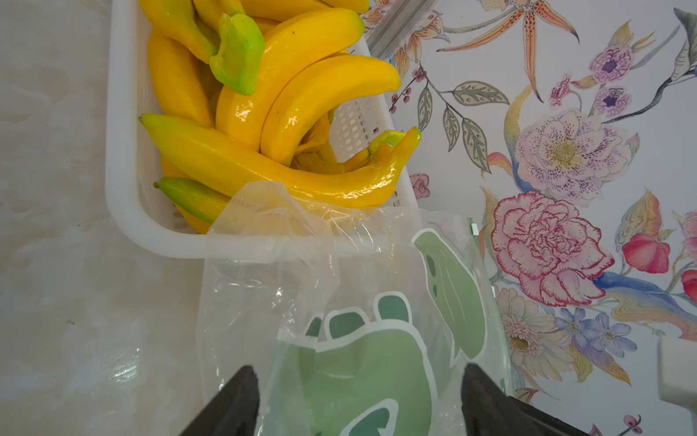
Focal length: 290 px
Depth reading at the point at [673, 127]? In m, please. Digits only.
0.293
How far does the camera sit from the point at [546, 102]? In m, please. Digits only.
0.373
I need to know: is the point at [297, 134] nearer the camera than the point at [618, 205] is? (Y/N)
Y.
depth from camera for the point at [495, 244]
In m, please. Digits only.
0.438
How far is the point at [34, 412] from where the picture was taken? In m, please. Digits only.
0.187
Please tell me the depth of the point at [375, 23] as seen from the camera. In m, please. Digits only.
0.509
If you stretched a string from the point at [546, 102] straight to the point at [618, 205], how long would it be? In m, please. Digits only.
0.146
